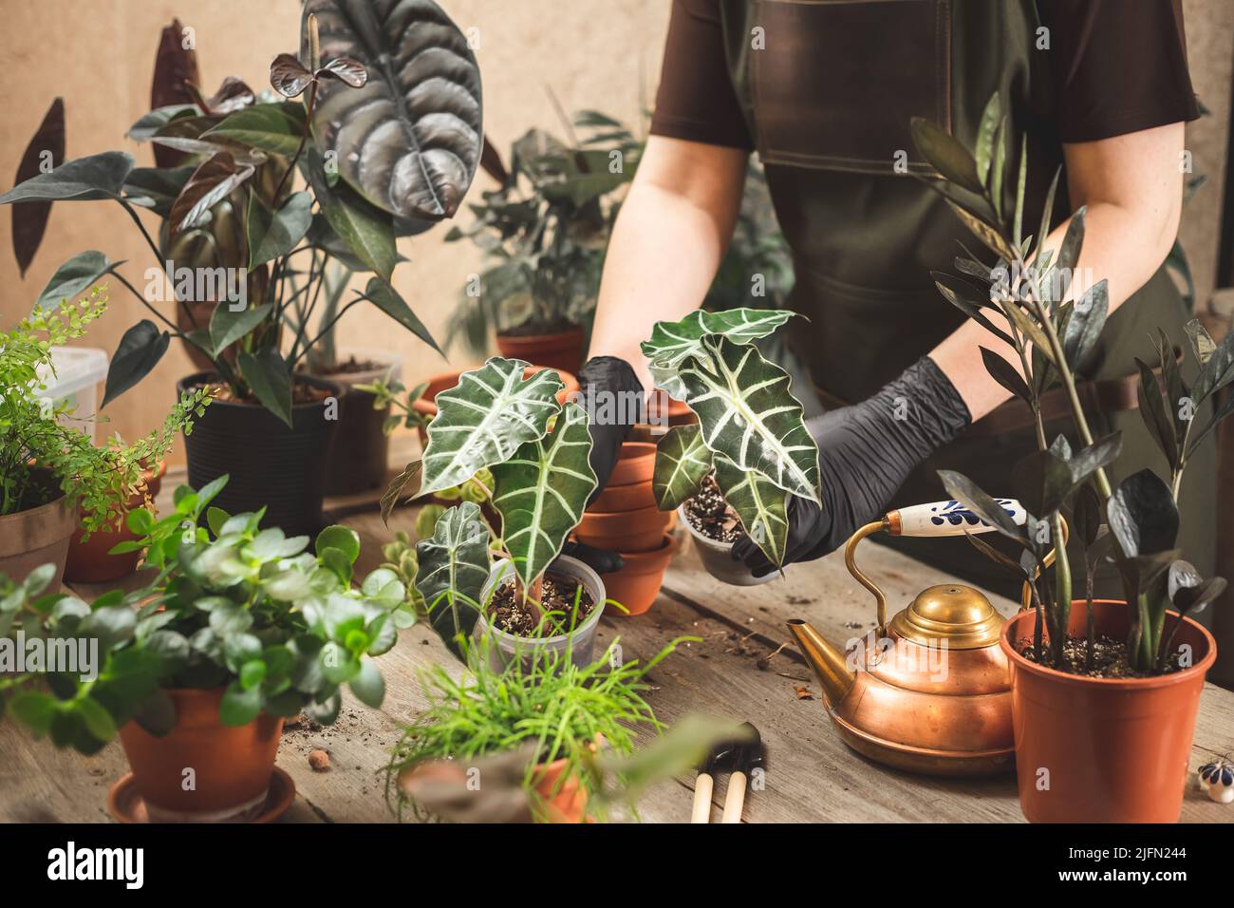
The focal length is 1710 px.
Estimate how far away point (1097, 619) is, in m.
1.251
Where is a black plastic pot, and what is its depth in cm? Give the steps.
Position in the image: (264, 456)
Edges: (177, 387), (324, 489)
Size in the image = √((324 - 177)² + (489 - 387)²) = 179 px
True size ≈ 17.8 cm
Distance = focal length × true size / size in the image = 1710 × 17.8 / 179 = 170.0 cm
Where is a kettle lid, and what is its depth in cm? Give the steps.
Position in the image: (949, 617)
Edges: (892, 617), (1002, 620)
Size in the image = √((1002 - 892)² + (620 - 617)²) = 110 px
True size ≈ 8.2 cm
Distance = focal length × true size / size in the image = 1710 × 8.2 / 110 = 127.5 cm
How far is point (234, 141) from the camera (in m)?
1.629
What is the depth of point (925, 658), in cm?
127.7
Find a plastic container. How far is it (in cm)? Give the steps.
Position in the image: (543, 645)
Edges: (476, 639), (606, 595)
Size in the image = √((606 - 476)² + (639 - 595)²) = 137 px
True size ≈ 10.6 cm
Distance = focal length × true size / size in the image = 1710 × 10.6 / 137 = 132.3 cm
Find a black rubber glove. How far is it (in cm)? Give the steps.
Position in the image: (868, 460)
Edges: (757, 576), (946, 378)
Size in the image = √((946 - 757)² + (576 - 378)²) = 274 px
True size ≈ 25.1 cm
Distance = focal length × true size / size in the image = 1710 × 25.1 / 274 = 156.6 cm
